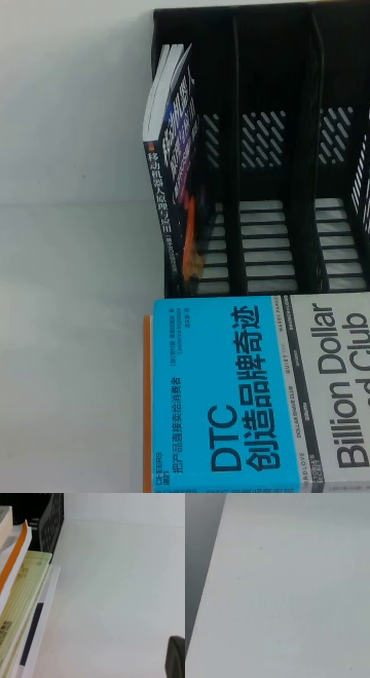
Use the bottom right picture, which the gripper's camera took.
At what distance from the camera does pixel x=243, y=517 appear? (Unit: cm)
51.0

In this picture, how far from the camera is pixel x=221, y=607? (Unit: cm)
40.5

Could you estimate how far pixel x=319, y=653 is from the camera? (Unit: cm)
35.8

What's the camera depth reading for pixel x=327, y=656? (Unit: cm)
35.5

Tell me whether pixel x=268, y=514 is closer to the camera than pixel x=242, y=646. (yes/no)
no

